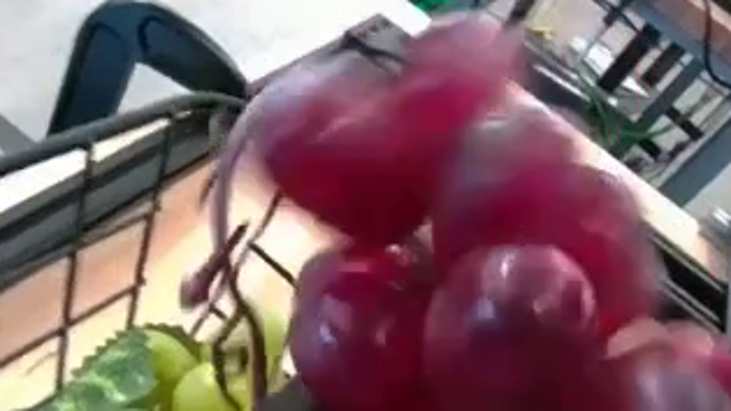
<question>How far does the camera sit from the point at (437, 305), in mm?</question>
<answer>approx. 85 mm</answer>
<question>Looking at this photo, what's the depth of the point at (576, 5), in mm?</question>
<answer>approx. 3178 mm</answer>
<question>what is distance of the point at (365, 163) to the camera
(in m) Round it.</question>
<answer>approx. 0.09 m</answer>
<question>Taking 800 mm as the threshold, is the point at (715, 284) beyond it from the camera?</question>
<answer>no</answer>
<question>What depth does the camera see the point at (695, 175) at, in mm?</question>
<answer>approx. 1505 mm</answer>
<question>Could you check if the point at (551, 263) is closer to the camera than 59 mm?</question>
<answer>no</answer>
